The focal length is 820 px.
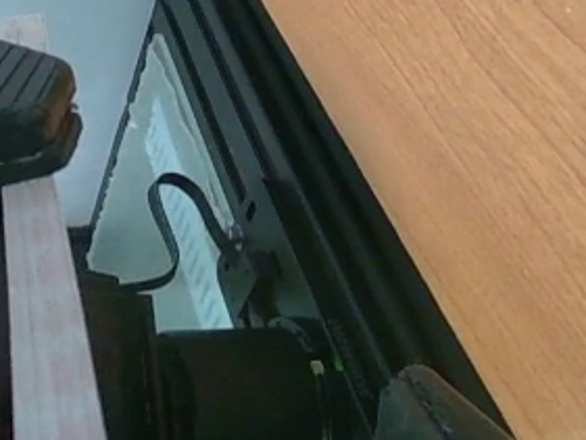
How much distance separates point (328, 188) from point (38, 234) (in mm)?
278

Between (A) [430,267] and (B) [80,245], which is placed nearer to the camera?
(A) [430,267]

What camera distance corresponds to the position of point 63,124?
0.231 feet

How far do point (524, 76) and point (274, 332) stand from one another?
140mm

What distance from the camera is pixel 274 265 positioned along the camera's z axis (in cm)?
35.6

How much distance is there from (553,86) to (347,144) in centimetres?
11.1

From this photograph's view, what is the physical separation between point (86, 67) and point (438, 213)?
0.345 meters

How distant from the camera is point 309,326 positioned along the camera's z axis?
0.326m

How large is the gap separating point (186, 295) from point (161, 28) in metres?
0.175

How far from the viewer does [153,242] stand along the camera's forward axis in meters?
0.523

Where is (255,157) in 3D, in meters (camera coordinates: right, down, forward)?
(-0.018, -0.030, 0.389)

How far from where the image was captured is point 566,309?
0.232 m

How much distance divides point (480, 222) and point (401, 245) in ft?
0.153

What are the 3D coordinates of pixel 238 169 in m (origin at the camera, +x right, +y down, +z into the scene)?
(-0.027, -0.025, 0.411)

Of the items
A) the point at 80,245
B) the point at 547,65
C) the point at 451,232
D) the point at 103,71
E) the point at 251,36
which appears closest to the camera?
the point at 547,65

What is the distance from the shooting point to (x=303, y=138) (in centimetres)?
36.2

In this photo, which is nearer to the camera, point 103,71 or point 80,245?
point 103,71

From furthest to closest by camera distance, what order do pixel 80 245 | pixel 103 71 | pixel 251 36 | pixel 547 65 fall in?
pixel 80 245
pixel 103 71
pixel 251 36
pixel 547 65

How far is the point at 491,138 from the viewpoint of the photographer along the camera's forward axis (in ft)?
0.834

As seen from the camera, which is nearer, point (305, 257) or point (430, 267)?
point (430, 267)

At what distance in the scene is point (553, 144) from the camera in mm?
233

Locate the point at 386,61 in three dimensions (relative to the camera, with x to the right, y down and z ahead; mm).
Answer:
(33, -57, 298)

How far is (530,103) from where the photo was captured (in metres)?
0.240
